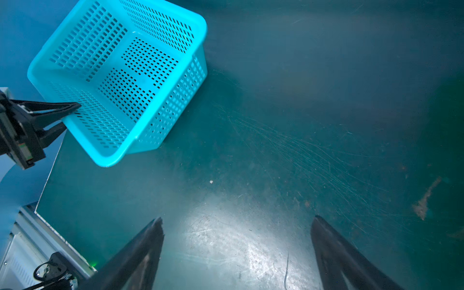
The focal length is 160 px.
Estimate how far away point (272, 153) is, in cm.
28.3
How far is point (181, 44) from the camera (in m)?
0.337
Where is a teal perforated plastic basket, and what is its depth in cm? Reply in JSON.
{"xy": [119, 61], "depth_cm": 42.0}
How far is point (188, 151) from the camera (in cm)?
33.7
